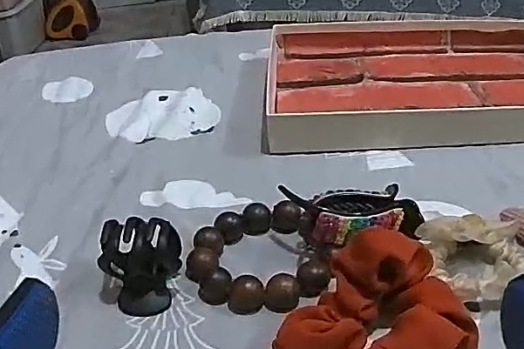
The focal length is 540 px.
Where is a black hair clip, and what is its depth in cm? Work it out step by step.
Position in the image: (143, 251)
Endpoints: (97, 262), (179, 270)
Size in pixels = √((179 - 97)² + (270 - 262)²) = 82 px
True size ≈ 4.6 cm
Depth = focal length × true size / size in pixels = 540 × 4.6 / 82 = 30.3 cm
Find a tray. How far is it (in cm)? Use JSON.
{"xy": [346, 86], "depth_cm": 54.3}
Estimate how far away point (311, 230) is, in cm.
31.5
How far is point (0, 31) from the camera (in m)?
2.667
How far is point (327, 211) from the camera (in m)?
0.308
